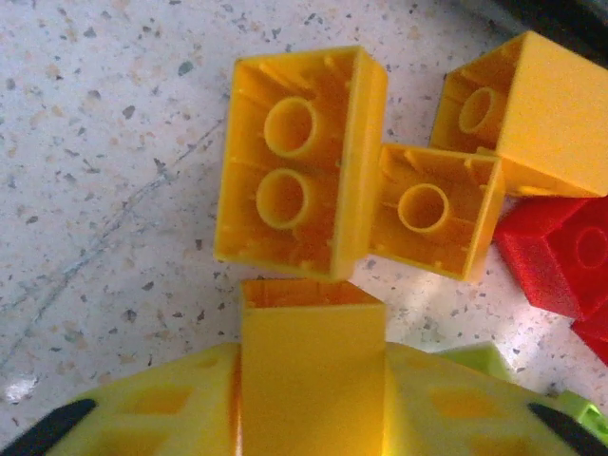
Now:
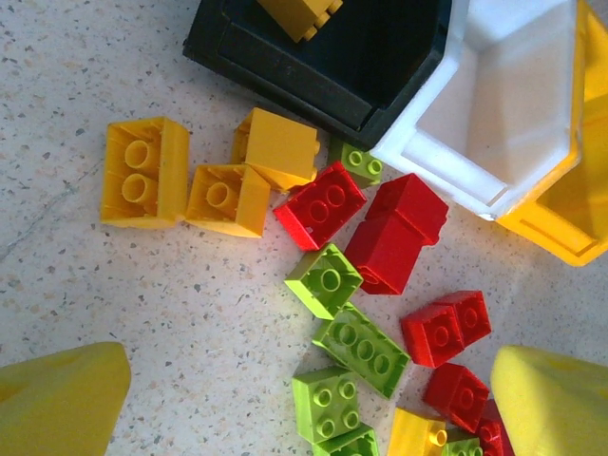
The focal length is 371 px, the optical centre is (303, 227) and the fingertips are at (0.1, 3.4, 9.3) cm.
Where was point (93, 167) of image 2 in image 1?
[205, 136]
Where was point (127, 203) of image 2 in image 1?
[267, 229]
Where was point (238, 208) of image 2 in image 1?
[473, 246]
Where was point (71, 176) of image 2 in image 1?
[168, 151]
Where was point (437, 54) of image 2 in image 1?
out of view
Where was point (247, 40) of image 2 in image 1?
out of view
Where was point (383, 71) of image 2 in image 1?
out of view
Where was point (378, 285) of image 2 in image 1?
out of view
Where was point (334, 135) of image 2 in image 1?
out of view
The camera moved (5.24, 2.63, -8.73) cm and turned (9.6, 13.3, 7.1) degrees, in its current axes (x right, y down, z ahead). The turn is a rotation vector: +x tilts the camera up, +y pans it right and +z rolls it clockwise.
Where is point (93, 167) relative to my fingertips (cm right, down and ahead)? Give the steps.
Same point in image 1: (205, 136)
Lens distortion: small
Corrected for the turn = (205, 136) rotated by (-9.6, -13.3, -7.1) degrees = (101, 214)
Disparity in y = 214 - 167 = 47 px
Pixels from centre = 214 - 227 = -13 px
Depth = (focal length · move down - pixels from centre · move ahead) / disparity = (371 · 2.63 - (-13) · (-8.73)) / 47 = (975.73 - 113.49) / 47 = 862.24 / 47 = 18.3 cm
Right of the camera = (x - centre x) · depth / focal length = (93 - 303) · 18.3 / 371 = -10.4 cm
Down from the camera = (y - centre y) · depth / focal length = (167 - 227) · 18.3 / 371 = -3.0 cm
Offset = (right, down, depth) - fingertips = (-10.4, -3.0, 18.3) - (0.1, 3.4, 9.3) = (-10.5, -6.4, 9.0) cm
If I closed now, would that point be between the fingertips? no
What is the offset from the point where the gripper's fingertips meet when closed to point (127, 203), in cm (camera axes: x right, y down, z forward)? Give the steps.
Same point in image 1: (267, 229)
Lens distortion: small
Corrected for the turn = (267, 229) rotated by (-9.6, -13.3, -7.1) degrees = (180, 304)
Disparity in y = 304 - 203 = 101 px
Pixels from centre = 304 - 227 = 77 px
Depth = (focal length · move down - pixels from centre · move ahead) / disparity = (371 · 2.63 - 77 · (-8.73)) / 101 = (975.73 - (-672.21)) / 101 = 1647.94 / 101 = 16.3 cm
Right of the camera = (x - centre x) · depth / focal length = (127 - 303) · 16.3 / 371 = -7.7 cm
Down from the camera = (y - centre y) · depth / focal length = (203 - 227) · 16.3 / 371 = -1.1 cm
Offset = (right, down, depth) - fingertips = (-7.7, -1.1, 16.3) - (0.1, 3.4, 9.3) = (-7.8, -4.5, 7.0) cm
If I closed now, would that point be between the fingertips? no
